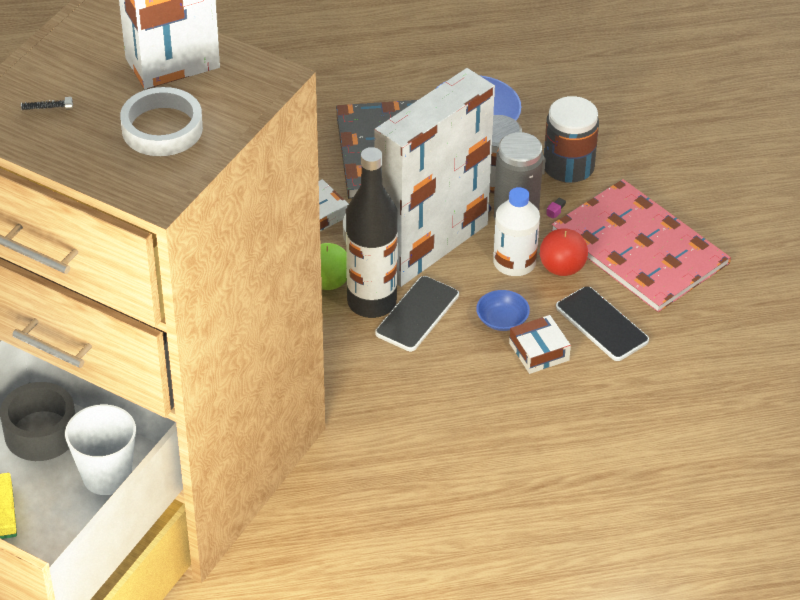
Input: At what distance from the camera does the plug at (555,208) appear, in metres? Just the number.
Output: 3.37
Input: Which has the lower depth value, the jar at (571,139) or the point at (331,562)?
Output: point at (331,562)
Input: Check whether the distance from the camera to the point at (662,278) is below 1 m. True or false?
Output: false
Input: What depth does the camera see the bowl at (502,309) at, in metres? Just the number.
Output: 3.24
Input: What depth would a depth sensor at the camera report for the point at (210,435), in metres? Just the number.
Output: 2.73
Input: Calculate the distance from the jar at (571,139) to the plug at (555,208). Measure in metres. Just the number.
Output: 0.11
